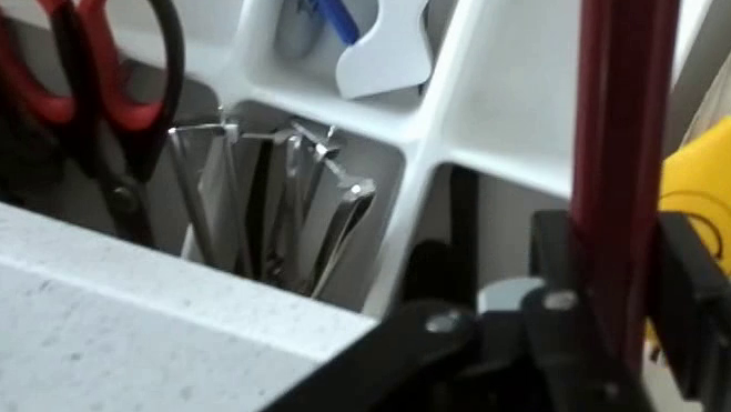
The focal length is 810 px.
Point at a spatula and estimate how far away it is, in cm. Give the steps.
Pixel: (640, 4)
Edge pixels: (577, 71), (670, 76)
Size in pixels = sqrt((670 - 577)^2 + (76 - 71)^2) = 93 px
Real size: about 1.6 cm
Depth = focal length * real size / size in pixels = 810 * 1.6 / 93 = 13.9 cm
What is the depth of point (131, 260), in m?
0.309
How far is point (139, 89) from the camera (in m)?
0.379
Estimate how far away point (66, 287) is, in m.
0.286
